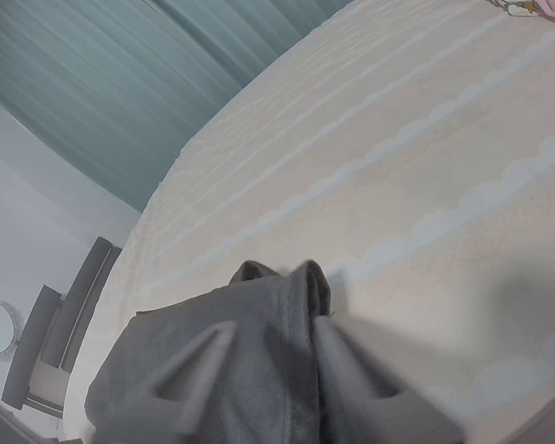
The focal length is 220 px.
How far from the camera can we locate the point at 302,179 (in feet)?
0.659

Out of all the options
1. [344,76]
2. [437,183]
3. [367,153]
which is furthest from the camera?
[344,76]

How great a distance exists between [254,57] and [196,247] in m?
1.348

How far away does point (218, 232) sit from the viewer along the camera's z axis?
25.9 centimetres

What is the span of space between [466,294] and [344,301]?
0.193 ft

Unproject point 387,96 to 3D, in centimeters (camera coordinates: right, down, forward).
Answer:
(10.7, -11.9, 18.0)

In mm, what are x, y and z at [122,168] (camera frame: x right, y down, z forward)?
(-1424, -482, 1733)

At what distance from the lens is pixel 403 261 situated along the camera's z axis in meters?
0.101

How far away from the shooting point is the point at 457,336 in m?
0.068

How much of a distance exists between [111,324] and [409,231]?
0.552 meters

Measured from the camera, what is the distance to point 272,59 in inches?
45.44

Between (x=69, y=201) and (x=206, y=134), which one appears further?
(x=69, y=201)

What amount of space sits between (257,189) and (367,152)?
0.131 meters

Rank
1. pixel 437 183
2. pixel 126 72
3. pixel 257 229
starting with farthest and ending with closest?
pixel 126 72
pixel 257 229
pixel 437 183

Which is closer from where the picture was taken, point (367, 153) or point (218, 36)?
point (367, 153)

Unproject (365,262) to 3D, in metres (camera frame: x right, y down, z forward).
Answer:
(0.048, 0.022, 0.116)

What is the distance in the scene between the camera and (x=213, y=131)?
0.778 metres

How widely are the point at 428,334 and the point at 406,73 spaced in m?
0.231

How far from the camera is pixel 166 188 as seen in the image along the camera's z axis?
76.6 centimetres

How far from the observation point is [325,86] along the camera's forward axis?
292 millimetres

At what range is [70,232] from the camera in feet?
5.317

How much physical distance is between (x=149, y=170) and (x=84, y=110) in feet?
2.527

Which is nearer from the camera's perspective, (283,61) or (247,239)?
(247,239)
